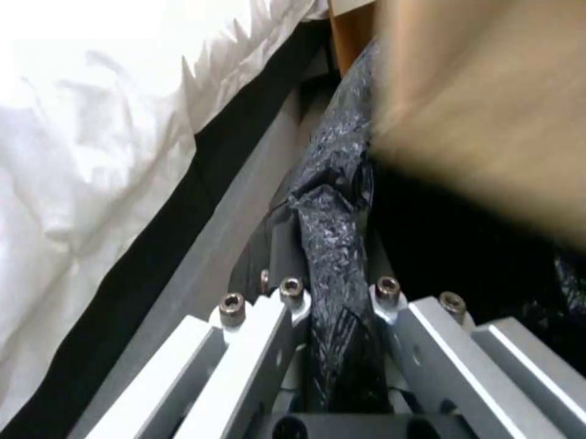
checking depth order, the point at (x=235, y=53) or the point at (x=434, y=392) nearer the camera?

The point at (x=434, y=392)

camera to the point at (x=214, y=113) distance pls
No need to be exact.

54 cm

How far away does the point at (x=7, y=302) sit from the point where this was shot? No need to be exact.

26 cm

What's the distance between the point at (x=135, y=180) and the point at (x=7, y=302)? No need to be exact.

16 cm

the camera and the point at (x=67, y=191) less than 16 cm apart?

No

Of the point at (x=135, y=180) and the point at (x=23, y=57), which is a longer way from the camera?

The point at (x=135, y=180)

